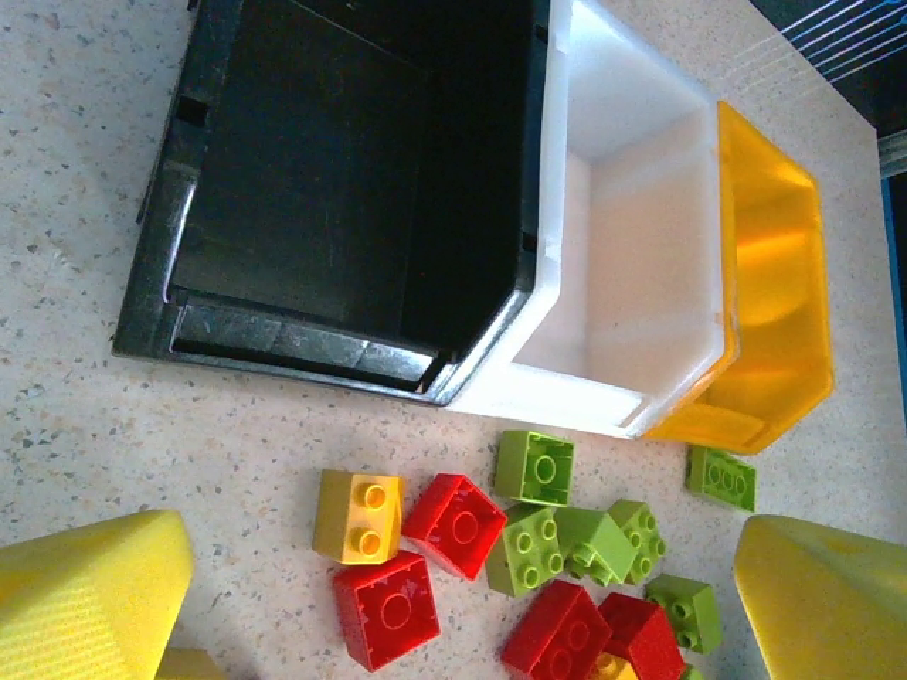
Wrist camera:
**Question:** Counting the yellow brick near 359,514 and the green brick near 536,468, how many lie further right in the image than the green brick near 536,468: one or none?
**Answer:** None.

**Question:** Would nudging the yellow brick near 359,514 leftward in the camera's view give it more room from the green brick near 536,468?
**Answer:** Yes.

